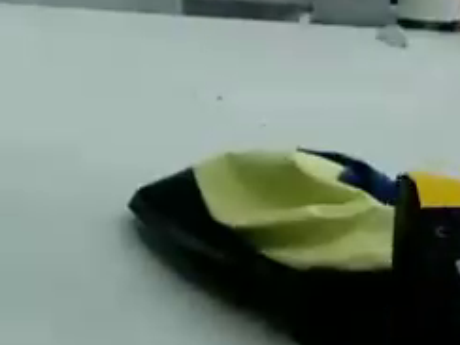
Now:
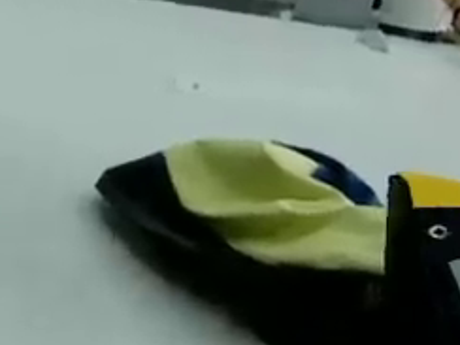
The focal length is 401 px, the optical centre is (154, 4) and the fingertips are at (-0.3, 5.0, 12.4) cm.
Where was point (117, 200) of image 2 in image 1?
[151, 219]
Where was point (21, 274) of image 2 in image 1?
[60, 295]
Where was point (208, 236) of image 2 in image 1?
[241, 246]
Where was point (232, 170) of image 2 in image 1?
[261, 180]
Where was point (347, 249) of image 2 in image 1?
[375, 250]
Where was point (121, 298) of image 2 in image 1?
[161, 313]
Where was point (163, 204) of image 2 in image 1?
[195, 219]
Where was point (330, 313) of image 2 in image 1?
[363, 314]
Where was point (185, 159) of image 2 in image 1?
[214, 172]
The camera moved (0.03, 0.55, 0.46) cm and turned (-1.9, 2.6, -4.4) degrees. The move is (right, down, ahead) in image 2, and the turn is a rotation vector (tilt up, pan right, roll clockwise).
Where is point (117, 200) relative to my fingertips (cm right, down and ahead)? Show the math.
Match in image 1: (151, 219)
Lens distortion: too large to triangulate
Depth by eye: about 24.4 cm
Right of the camera: about -2.5 cm
Down from the camera: about 13.1 cm
Offset = (right, down, depth) - fingertips = (-2.5, 13.1, 24.4) - (-0.3, 5.0, 12.4) = (-2.2, 8.1, 12.0) cm
Between the fingers? no
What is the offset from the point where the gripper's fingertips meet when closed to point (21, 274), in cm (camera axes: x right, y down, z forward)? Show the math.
Match in image 1: (60, 295)
Lens distortion: too large to triangulate
Depth by eye: about 18.7 cm
Right of the camera: about -7.8 cm
Down from the camera: about 15.9 cm
Offset = (right, down, depth) - fingertips = (-7.8, 15.9, 18.7) - (-0.3, 5.0, 12.4) = (-7.5, 10.9, 6.3) cm
Between the fingers? no
